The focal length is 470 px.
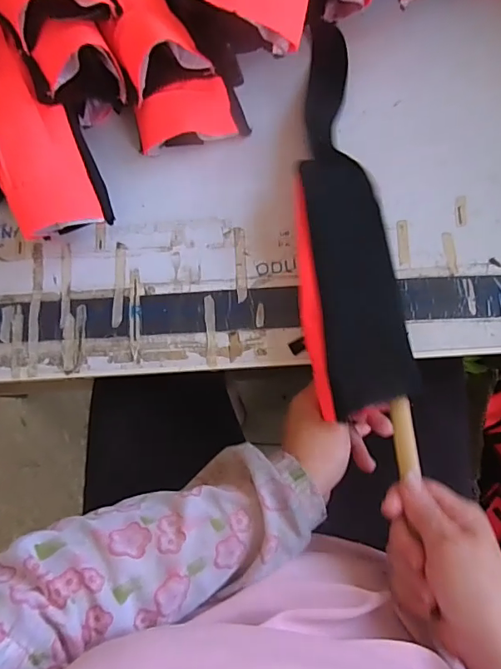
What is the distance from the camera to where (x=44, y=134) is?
0.422 m

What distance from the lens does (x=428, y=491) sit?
351 mm

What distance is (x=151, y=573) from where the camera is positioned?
1.035 ft

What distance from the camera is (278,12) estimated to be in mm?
381

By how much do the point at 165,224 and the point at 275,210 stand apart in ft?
0.354

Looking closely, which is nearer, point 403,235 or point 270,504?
point 270,504

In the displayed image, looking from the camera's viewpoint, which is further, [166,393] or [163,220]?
[166,393]

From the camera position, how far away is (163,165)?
18.60 inches

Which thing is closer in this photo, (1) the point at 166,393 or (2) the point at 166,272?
(2) the point at 166,272

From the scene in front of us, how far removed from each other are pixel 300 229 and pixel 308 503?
22.6 cm

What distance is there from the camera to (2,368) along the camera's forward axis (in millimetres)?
460

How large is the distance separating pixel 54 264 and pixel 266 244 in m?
0.209

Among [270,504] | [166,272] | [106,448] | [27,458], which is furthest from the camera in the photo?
[27,458]

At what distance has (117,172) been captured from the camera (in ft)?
1.551

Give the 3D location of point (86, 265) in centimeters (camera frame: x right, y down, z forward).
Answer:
(-15.8, -6.8, 46.6)

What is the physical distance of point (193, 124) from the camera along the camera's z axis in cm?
44.7

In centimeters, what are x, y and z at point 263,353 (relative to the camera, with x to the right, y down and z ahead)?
(1.3, 1.7, 43.5)

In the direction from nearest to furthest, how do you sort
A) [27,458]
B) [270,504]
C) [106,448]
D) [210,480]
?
[270,504] < [210,480] < [106,448] < [27,458]

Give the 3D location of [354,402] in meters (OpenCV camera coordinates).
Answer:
(0.085, 0.055, 0.383)

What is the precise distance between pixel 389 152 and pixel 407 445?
0.273 m

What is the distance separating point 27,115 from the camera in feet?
1.376

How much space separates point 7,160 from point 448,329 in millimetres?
414

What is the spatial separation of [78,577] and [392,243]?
36.0 centimetres
